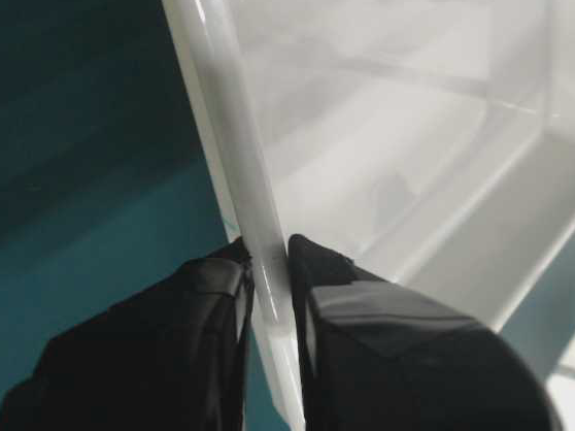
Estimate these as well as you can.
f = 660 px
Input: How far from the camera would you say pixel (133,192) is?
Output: From where the picture was taken, pixel (133,192) is about 19 cm away.
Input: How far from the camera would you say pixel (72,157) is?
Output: From where the picture was taken, pixel (72,157) is about 17 cm away.
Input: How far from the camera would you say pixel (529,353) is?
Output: From where the picture was taken, pixel (529,353) is about 46 cm away.
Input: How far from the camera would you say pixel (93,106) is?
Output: From where the picture was taken, pixel (93,106) is about 17 cm away.
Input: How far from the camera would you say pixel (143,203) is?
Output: From where the picture was taken, pixel (143,203) is about 19 cm away.
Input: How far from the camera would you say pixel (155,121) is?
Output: From where the picture was taken, pixel (155,121) is about 19 cm away.
